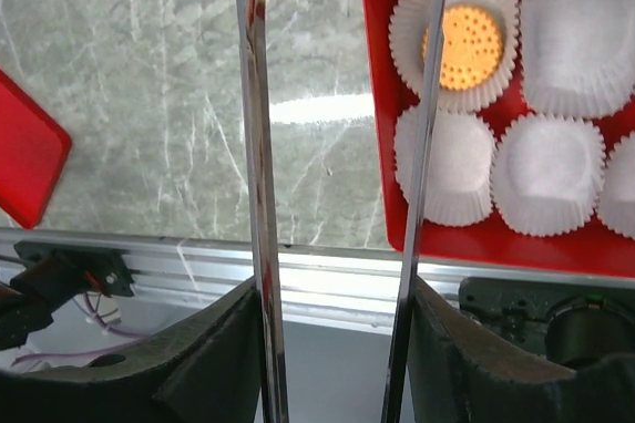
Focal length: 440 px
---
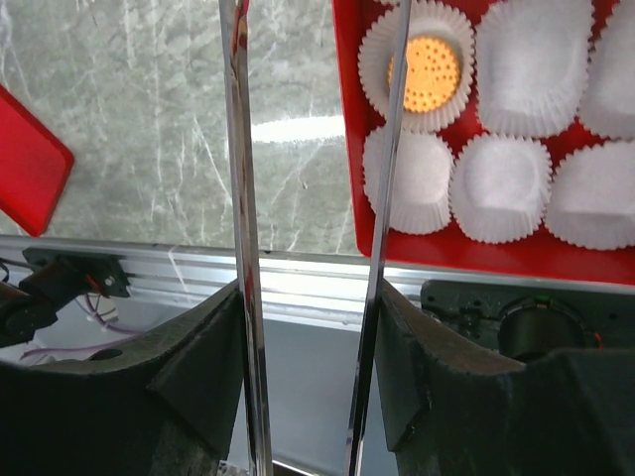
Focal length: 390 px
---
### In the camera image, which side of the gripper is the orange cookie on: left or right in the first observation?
right

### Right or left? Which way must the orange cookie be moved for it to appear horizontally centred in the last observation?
left

